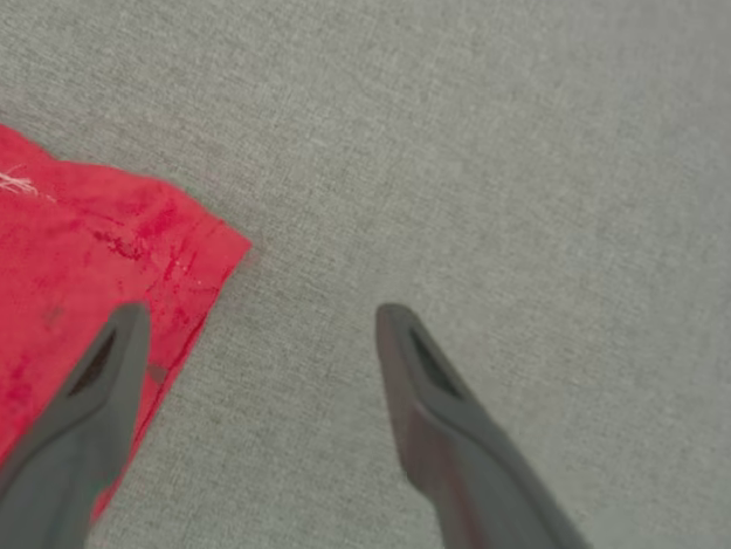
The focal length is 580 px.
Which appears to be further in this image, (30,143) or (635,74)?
(635,74)

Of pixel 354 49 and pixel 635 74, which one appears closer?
pixel 354 49

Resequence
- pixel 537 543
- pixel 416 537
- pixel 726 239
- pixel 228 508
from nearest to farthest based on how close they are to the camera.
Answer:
pixel 537 543, pixel 228 508, pixel 416 537, pixel 726 239

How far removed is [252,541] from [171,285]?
9.4cm

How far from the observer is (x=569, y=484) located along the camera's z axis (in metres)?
0.242

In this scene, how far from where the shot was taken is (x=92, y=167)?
17.5 cm

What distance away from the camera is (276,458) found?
0.197 meters

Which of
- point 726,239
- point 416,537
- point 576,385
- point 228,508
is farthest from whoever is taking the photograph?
point 726,239

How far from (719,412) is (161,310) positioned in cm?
24.4

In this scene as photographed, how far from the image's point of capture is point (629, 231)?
0.261 meters

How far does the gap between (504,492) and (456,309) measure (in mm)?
153

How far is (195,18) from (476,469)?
183 millimetres

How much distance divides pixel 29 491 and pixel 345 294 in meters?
0.152

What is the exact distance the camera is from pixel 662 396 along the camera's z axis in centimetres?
26.3

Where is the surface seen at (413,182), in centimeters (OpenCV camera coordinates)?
(1.7, -3.5, 22.3)

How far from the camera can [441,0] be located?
0.782ft

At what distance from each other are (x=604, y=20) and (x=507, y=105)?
0.069m

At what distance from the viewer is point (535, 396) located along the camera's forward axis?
0.780ft

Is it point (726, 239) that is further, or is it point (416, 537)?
point (726, 239)

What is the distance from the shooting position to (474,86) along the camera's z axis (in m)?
0.238

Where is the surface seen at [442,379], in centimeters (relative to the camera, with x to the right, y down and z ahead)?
(1.1, 1.6, 9.2)

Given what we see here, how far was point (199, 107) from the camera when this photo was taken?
194mm

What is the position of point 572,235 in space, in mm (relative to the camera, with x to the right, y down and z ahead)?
(81, -16, 250)
